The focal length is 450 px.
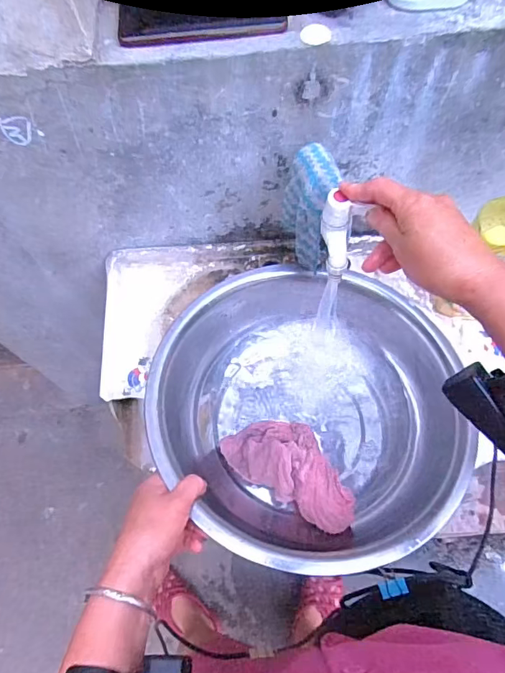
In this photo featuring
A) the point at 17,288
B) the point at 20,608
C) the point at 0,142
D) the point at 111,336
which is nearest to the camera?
the point at 0,142

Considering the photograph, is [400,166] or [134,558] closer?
[134,558]

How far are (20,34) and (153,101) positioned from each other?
12.5 centimetres

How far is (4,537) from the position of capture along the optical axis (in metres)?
1.263

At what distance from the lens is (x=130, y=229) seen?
646mm

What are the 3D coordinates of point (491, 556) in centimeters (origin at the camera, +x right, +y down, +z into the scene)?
(66.2, 61.0, 124.2)

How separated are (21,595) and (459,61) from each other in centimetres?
147.8

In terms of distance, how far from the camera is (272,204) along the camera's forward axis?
2.054 ft

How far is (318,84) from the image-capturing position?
1.536 feet

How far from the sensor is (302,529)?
1.737 ft

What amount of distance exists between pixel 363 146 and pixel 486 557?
3.952 ft

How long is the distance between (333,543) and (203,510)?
7.20 inches

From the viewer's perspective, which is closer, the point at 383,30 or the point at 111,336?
the point at 383,30

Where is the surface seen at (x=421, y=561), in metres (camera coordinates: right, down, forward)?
(0.481, 0.640, 1.277)

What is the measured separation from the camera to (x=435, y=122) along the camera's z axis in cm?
52.2

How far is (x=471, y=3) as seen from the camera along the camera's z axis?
439 mm

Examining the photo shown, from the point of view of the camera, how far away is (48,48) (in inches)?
16.17

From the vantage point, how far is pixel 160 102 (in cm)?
46.8

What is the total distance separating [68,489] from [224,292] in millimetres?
1007

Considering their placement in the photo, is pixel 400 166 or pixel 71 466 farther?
pixel 71 466

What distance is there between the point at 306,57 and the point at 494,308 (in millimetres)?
307

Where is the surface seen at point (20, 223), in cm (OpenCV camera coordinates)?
(-31.9, -15.5, 61.6)

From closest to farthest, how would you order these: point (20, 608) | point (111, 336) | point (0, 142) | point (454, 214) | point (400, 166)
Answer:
point (454, 214), point (0, 142), point (400, 166), point (111, 336), point (20, 608)
